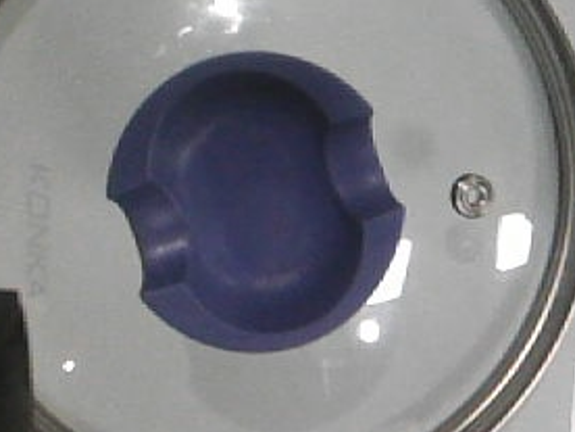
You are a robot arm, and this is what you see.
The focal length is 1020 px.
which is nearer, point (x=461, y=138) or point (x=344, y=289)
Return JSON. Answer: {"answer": "point (x=344, y=289)"}
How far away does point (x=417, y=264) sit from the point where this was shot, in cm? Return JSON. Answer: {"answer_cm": 27.0}
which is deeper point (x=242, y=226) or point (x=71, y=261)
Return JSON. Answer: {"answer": "point (x=71, y=261)"}
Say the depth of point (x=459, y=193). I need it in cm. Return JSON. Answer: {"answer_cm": 24.8}
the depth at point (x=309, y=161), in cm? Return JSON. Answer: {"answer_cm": 21.4}
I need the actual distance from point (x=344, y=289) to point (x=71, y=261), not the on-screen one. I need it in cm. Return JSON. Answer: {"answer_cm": 8.7}
